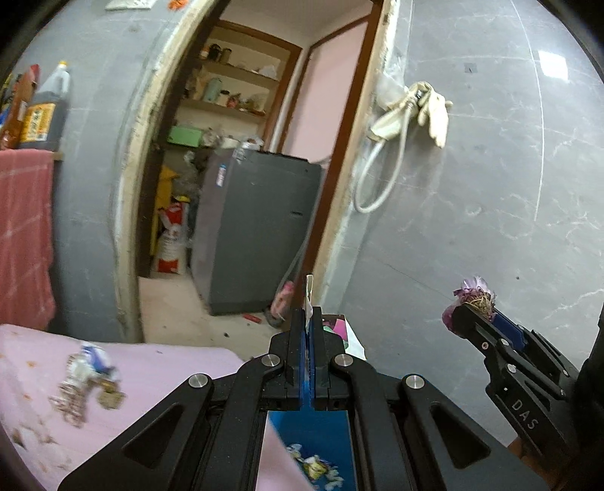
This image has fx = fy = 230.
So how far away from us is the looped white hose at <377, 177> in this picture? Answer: 83.2 cm
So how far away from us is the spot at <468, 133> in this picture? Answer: 51.9 cm
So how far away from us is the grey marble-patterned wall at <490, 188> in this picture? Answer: 47.8 cm
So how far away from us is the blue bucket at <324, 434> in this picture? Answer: 41.8 cm
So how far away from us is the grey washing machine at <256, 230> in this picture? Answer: 109.3 cm
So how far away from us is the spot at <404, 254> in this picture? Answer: 74.0 cm
